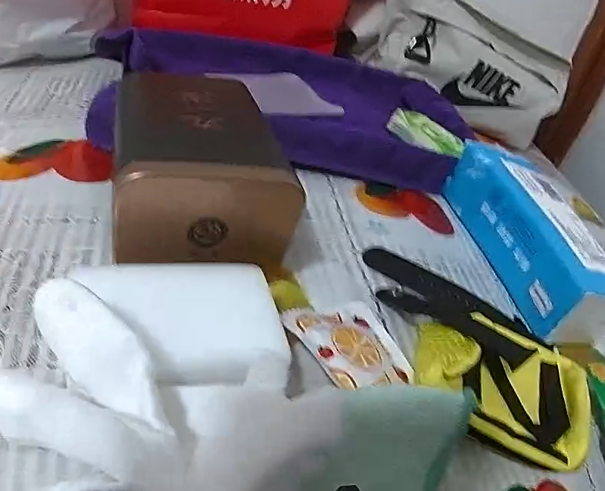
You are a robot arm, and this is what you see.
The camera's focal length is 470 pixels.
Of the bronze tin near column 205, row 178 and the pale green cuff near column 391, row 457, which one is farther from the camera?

bronze tin

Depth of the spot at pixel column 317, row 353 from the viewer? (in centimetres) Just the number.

18.9

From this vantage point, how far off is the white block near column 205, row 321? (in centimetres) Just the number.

16.5

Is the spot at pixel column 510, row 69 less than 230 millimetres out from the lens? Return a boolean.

false

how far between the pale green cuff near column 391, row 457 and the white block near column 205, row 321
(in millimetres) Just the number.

82

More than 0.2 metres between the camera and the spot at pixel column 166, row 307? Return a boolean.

false

